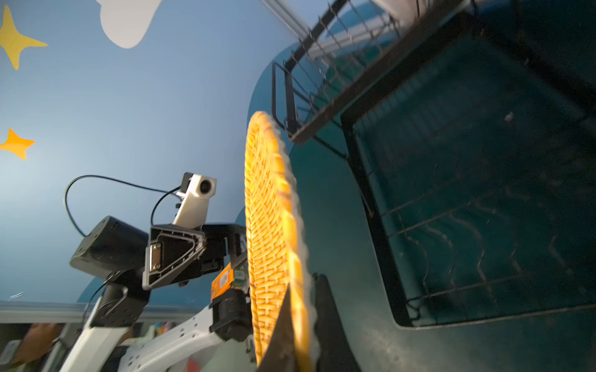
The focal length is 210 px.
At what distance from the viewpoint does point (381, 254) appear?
1.056ft

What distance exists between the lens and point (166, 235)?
0.26 m

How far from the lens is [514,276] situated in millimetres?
246

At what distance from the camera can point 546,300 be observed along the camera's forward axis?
0.23m

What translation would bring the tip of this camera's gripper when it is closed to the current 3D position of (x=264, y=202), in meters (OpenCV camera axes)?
(-0.029, -0.026, 0.080)

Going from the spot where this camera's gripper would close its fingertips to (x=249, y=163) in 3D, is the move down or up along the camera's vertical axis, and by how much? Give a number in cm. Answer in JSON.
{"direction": "up", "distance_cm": 5.7}

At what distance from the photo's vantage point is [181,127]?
0.63 meters

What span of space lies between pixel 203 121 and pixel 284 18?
41.3cm

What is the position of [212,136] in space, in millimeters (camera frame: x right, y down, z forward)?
(-283, -104, 678)

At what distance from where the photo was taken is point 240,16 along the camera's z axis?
643mm

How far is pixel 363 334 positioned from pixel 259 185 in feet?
1.11

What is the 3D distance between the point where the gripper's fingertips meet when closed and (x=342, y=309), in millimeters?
376

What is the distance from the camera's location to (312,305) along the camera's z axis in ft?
0.22

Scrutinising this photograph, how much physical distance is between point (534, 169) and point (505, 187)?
0.118ft

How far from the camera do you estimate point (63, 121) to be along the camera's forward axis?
505 millimetres

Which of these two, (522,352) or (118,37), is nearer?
(522,352)

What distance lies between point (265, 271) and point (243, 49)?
2.229ft

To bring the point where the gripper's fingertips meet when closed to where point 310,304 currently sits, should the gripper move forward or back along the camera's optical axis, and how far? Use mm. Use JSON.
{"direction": "back", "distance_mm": 26}

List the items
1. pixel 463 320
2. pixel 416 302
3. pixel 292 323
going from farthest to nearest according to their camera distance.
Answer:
pixel 416 302
pixel 463 320
pixel 292 323

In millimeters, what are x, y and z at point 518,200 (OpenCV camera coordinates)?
(283, 37, 269)

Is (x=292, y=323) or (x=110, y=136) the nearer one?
(x=292, y=323)

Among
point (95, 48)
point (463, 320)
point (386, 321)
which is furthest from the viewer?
point (95, 48)

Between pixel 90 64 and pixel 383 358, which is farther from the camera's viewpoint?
pixel 90 64

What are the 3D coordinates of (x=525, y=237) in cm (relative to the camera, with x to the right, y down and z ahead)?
(27.4, 7.7, 25.4)

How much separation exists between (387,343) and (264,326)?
26.0 centimetres

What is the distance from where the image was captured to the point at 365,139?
50.3cm

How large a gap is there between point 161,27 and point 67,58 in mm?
219
